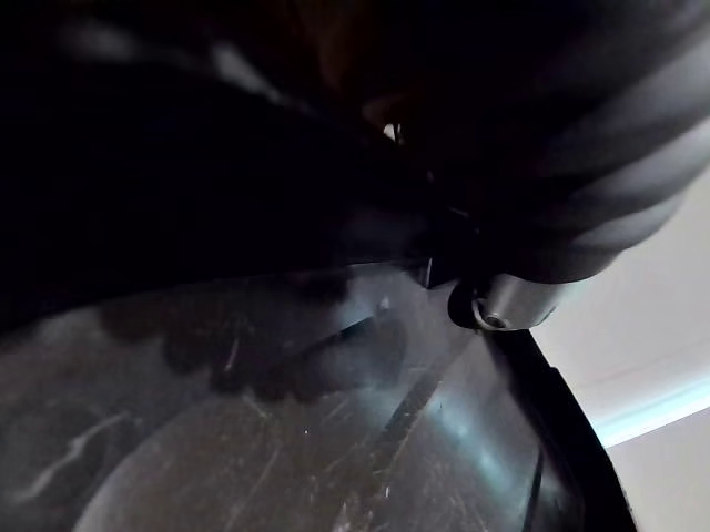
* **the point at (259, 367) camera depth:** 6.7cm
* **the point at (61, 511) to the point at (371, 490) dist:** 5.4cm
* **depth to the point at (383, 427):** 8.3cm
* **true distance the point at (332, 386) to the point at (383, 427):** 1.8cm
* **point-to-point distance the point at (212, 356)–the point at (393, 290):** 5.6cm
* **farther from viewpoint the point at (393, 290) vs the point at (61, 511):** the point at (393, 290)
